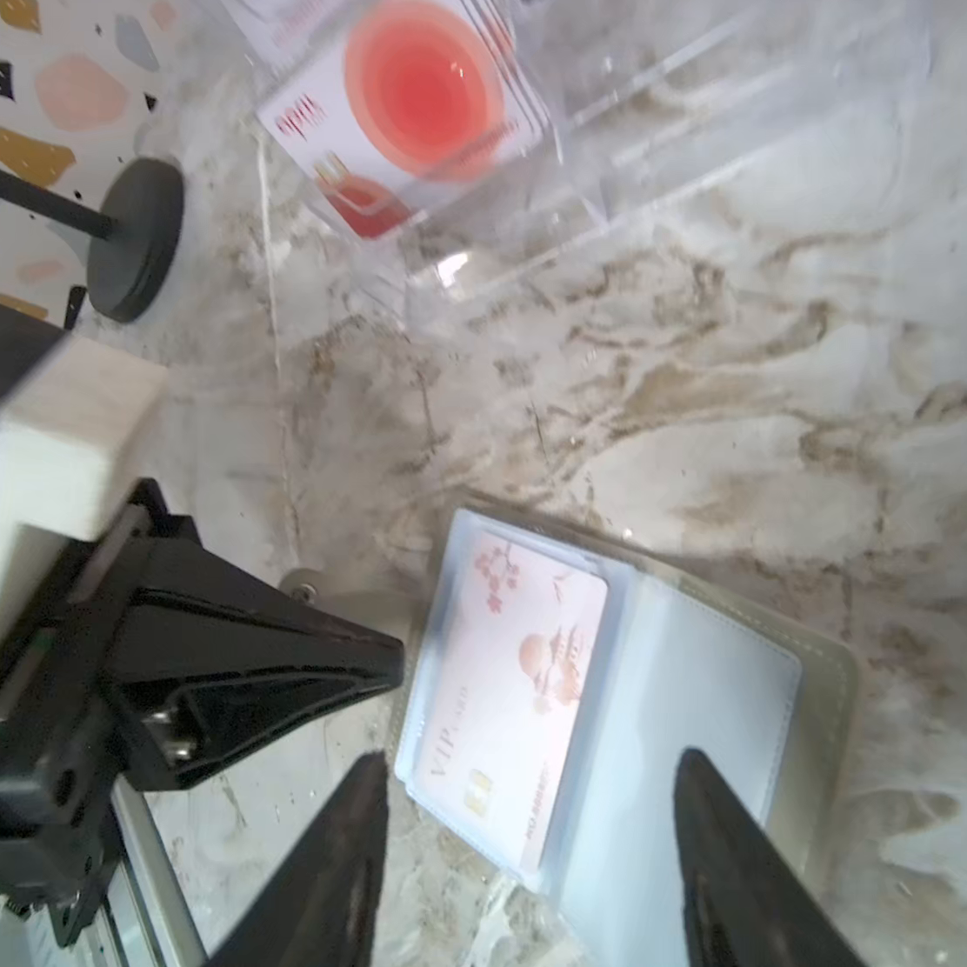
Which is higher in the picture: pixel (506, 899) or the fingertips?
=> The fingertips.
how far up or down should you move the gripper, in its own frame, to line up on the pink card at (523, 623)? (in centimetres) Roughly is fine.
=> Down: 4 cm.
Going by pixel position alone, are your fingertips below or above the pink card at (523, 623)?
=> Below.
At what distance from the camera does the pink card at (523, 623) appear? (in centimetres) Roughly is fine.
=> 19 cm.
